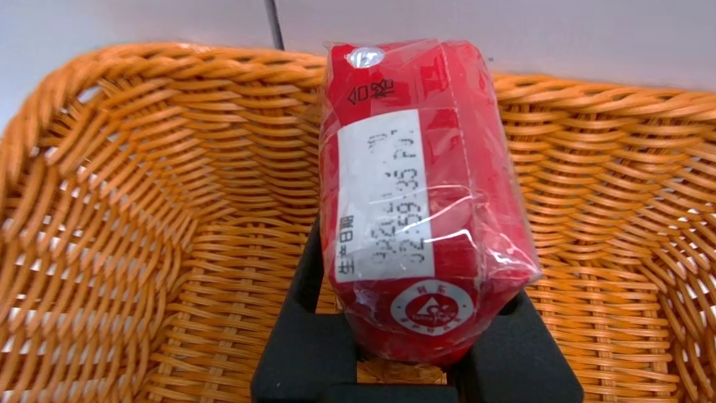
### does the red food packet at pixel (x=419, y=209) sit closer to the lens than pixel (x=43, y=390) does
yes

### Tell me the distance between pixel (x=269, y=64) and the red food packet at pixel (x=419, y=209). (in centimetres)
11.8 centimetres

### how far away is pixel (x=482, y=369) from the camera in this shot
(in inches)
2.9 inches

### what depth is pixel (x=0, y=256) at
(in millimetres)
127 millimetres

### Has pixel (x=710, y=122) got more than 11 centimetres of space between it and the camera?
yes

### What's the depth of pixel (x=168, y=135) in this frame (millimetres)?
174 millimetres

